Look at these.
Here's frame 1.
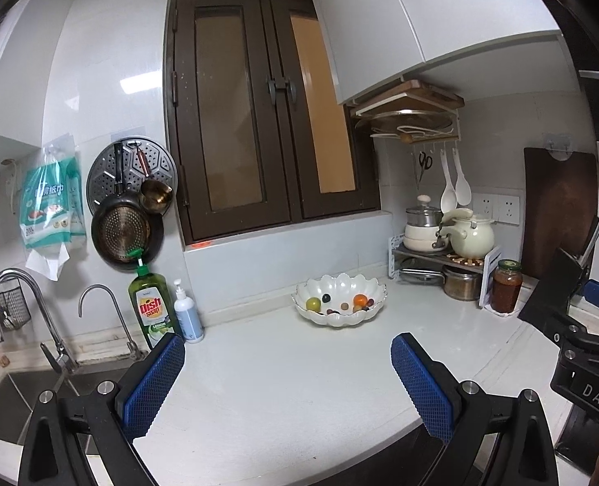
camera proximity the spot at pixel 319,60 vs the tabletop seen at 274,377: The tabletop seen at 274,377
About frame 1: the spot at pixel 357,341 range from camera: 23.0 inches
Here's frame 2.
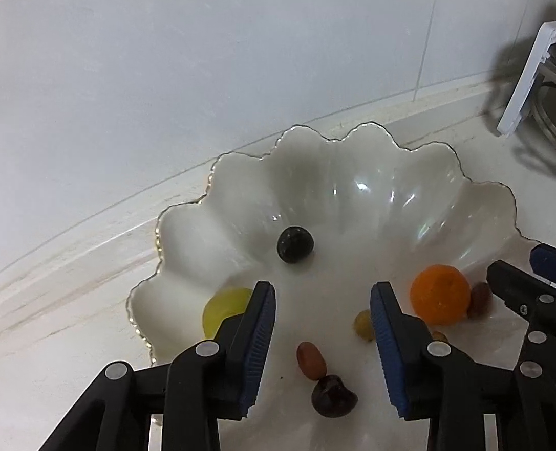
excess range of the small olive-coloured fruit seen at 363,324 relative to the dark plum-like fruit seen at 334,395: 1.3 inches
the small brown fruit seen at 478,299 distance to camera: 7.8 inches
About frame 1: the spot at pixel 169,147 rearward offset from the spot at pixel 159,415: 12.1 inches
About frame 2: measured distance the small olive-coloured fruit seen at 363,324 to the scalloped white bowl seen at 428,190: 4.7 inches
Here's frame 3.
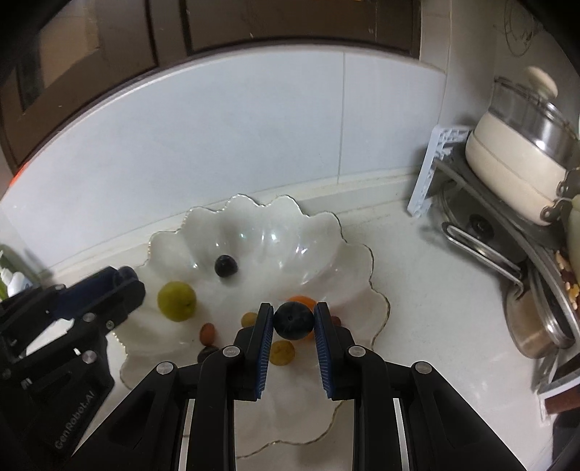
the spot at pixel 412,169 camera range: 13.6 inches
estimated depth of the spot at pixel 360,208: 14.2 inches
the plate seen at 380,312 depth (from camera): 7.1 inches
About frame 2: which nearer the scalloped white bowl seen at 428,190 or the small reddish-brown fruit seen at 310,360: The small reddish-brown fruit
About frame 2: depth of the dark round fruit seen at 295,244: 9.4 inches
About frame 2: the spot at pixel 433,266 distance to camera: 8.0 inches
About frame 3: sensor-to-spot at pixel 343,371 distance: 2.9 inches
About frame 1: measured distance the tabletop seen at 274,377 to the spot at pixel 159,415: 10.4 inches
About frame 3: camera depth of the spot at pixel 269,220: 11.1 inches
